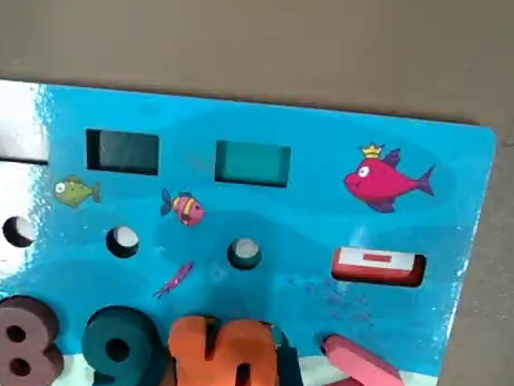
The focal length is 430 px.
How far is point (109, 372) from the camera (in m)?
0.175
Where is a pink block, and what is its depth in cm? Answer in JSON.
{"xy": [374, 383], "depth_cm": 17.2}
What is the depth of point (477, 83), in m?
0.149
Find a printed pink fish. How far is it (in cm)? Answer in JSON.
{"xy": [188, 208], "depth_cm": 16.4}
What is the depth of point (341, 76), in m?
0.151
